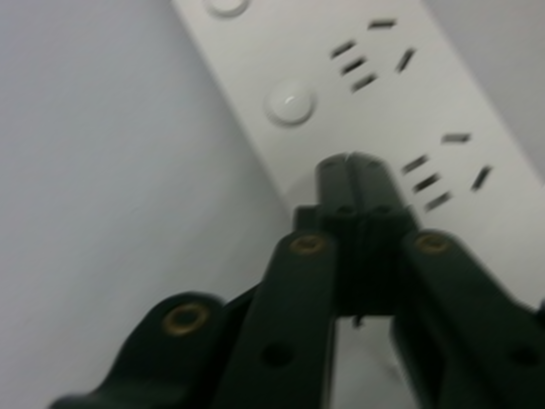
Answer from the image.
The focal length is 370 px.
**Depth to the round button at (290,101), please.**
11.3 cm.

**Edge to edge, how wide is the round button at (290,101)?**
1.4 cm.

